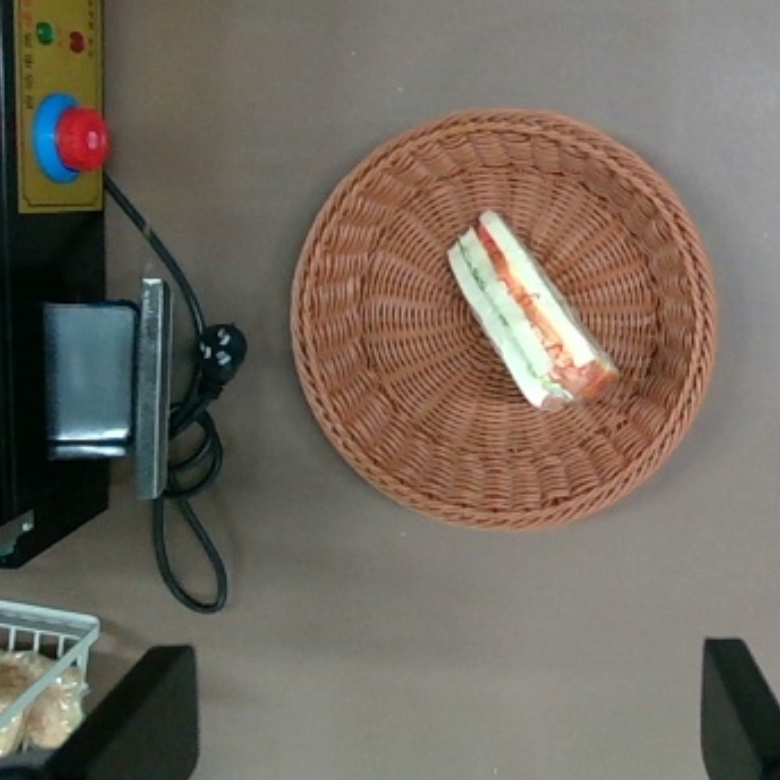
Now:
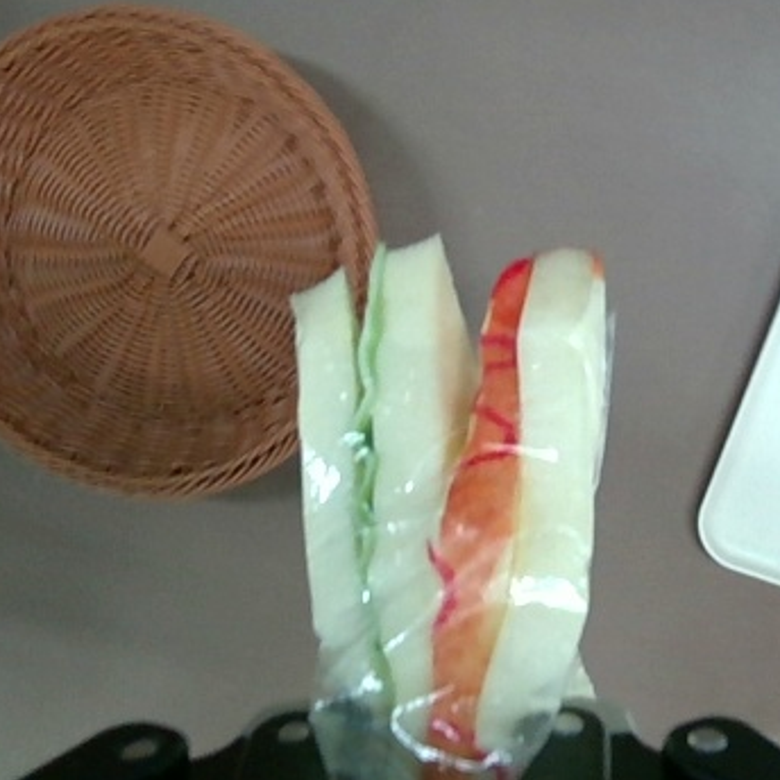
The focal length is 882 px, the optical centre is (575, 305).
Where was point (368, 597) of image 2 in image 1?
out of view
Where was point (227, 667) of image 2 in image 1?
[593, 669]
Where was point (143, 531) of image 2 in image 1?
[504, 563]
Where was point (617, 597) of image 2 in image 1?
out of view
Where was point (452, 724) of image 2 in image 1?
out of view
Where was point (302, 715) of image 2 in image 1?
on the gripper
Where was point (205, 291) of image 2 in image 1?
hidden
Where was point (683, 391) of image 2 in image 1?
out of view
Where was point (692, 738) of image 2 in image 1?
on the gripper
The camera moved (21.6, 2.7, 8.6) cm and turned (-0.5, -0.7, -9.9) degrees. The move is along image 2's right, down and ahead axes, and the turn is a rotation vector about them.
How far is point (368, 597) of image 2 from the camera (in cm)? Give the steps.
Match in image 1: out of view, so can't triangulate
Depth by eye ≈ 12.0 cm
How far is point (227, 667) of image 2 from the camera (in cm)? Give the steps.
Match in image 1: (593, 669)
Lens distortion: small
Corrected for the turn = (593, 669) rotated by (0.5, 0.7, 9.9) degrees = (542, 659)
Shift in x = 542 − 227 = 315 px
Pixels from centre = 542 − 575 = -33 px
Depth = (focal length × move right − pixels from centre × move ahead) ÷ shift = (882 × 21.6 − (-33) × 8.6) ÷ 315 = (19051.2 − (-283.8)) ÷ 315 = 19335 ÷ 315 = 61.4 cm
